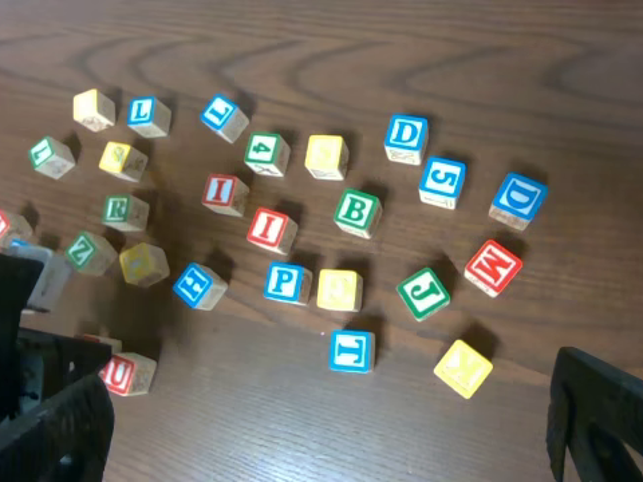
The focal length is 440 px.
Question: I'd like the distance from the camera to point (137, 44). Use millimeters. Roughly is fine.
Answer: 508

Question: From this vantage point, how far off is point (343, 198), in millimeters? Roughly is fine.
Answer: 361

Question: is point (307, 54) behind point (369, 271) depth-wise
Answer: yes

